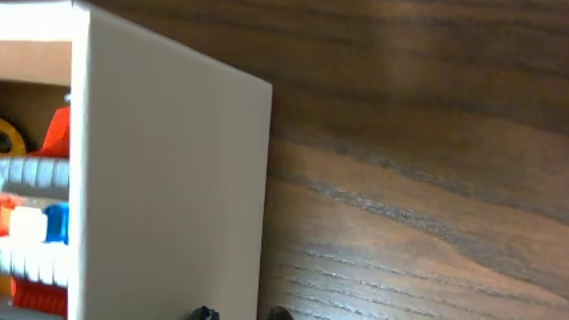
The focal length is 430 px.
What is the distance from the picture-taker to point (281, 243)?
0.15 metres

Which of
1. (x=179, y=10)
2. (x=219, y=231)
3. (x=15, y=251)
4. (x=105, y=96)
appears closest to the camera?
(x=105, y=96)

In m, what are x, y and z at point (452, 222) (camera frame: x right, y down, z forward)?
(0.053, 0.020, 0.142)

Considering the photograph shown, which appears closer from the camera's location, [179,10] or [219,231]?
[219,231]

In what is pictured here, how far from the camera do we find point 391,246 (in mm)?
146

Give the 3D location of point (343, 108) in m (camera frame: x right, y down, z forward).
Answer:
(0.019, -0.017, 0.147)

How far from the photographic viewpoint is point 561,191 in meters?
0.14

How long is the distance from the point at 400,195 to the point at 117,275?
0.325 ft

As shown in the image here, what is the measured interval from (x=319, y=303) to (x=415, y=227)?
42 millimetres

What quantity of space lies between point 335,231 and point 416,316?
0.126 ft

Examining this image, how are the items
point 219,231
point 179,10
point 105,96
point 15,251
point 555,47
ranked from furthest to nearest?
point 179,10 > point 555,47 > point 219,231 > point 15,251 > point 105,96

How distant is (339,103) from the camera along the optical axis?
0.15 meters

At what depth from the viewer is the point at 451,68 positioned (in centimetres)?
14.0

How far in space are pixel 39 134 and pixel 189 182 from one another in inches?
4.30

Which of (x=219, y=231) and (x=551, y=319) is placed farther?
(x=551, y=319)

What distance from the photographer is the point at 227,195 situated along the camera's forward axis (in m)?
0.12

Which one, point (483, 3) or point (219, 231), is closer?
point (219, 231)

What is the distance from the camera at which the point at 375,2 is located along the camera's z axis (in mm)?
144

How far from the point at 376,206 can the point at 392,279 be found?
2.5 cm

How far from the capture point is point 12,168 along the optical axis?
0.10 m

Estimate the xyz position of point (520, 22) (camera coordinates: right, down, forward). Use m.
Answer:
(0.069, -0.040, 0.136)

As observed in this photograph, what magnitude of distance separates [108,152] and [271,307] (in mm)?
106

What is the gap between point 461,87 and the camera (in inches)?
5.51
